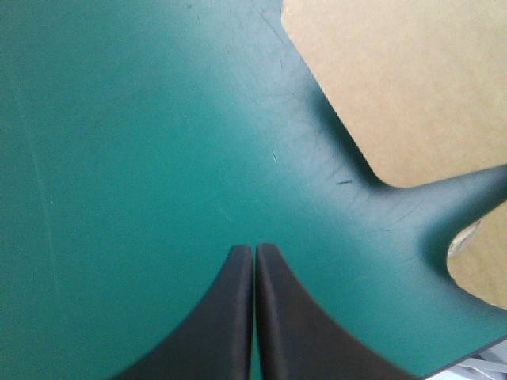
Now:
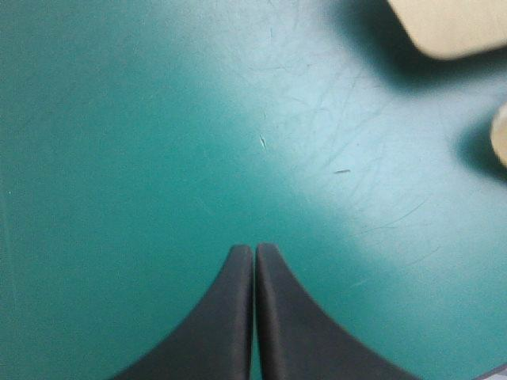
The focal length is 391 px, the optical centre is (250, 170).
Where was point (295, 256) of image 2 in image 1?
[302, 255]
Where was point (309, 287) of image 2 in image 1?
[315, 282]
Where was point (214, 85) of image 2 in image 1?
[231, 109]
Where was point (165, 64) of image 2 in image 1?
[189, 90]
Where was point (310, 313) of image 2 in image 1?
on the gripper
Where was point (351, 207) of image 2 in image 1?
[350, 213]
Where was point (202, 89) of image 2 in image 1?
[221, 112]
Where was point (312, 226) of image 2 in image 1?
[317, 229]
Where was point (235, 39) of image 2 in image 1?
[250, 69]
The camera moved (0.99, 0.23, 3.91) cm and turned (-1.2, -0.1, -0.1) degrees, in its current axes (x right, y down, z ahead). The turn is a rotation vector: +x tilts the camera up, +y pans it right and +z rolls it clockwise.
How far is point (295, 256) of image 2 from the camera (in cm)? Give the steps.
Same point in image 1: (302, 255)
Lens distortion: small
Corrected for the turn = (302, 255) rotated by (1.2, 0.1, 0.1) degrees = (302, 247)
Disparity in y = 247 - 256 = -9 px, too small to triangulate
Depth by eye ≈ 23.0 cm
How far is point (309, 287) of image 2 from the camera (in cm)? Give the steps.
Same point in image 1: (315, 282)
Lens distortion: small
Corrected for the turn = (315, 282) rotated by (1.2, 0.1, 0.1) degrees = (315, 273)
Disparity in y = 273 - 287 = -14 px
Pixels from centre = 273 - 170 = 103 px
Depth = (focal length × move down - pixels from centre × move ahead) / disparity = (391 × 0.23 - 103 × 3.91) / (-14) = (89.93 - 402.73) / (-14) = -312.8 / (-14) = 22.3 cm
